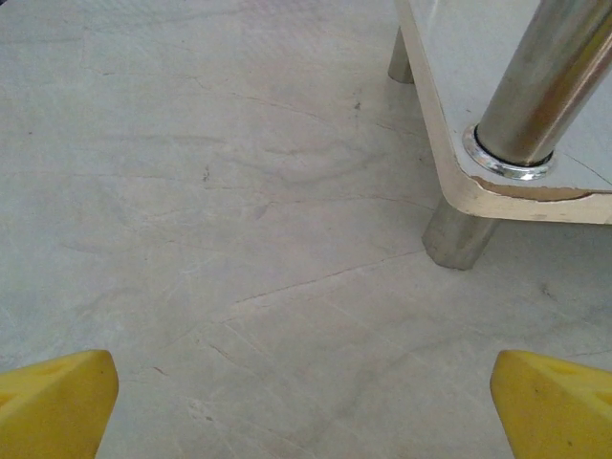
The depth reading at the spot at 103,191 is 0.201 m.
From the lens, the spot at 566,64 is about 0.108 m away.
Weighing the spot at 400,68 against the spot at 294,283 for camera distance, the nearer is the spot at 294,283.
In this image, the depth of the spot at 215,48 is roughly 0.298 m.
